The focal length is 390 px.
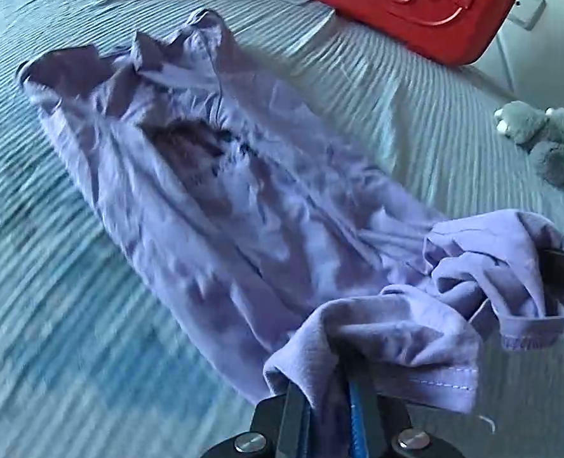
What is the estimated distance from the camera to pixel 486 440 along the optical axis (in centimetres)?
22.4

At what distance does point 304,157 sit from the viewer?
0.317m

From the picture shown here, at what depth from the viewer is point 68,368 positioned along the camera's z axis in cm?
20.6

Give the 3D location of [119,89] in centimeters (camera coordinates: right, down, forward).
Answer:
(-16.1, -14.0, 34.8)

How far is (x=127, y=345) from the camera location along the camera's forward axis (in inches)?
8.85

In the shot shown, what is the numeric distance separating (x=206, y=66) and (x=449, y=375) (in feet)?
1.207

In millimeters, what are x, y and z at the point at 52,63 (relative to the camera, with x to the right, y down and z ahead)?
(-251, -183, 345)

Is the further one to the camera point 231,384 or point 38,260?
point 38,260

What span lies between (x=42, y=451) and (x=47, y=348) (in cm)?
6.6

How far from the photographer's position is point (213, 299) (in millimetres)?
231

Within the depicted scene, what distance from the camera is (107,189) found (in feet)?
0.877

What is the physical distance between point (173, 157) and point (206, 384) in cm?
17.9

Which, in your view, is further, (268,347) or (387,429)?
(268,347)

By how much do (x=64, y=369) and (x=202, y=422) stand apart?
0.306ft

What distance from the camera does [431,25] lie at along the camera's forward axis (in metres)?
0.490

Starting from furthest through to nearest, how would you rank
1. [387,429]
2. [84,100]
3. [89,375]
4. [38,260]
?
[84,100] → [38,260] → [89,375] → [387,429]

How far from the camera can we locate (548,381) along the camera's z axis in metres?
0.264

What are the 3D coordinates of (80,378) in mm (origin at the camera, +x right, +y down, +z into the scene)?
(-126, 86, 205)

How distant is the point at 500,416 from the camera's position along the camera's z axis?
23.8cm

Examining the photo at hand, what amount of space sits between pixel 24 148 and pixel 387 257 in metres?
0.335

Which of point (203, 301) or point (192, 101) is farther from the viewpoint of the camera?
point (192, 101)

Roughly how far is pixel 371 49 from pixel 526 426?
0.561 m

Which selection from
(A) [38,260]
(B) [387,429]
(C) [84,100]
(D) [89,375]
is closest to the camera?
(B) [387,429]
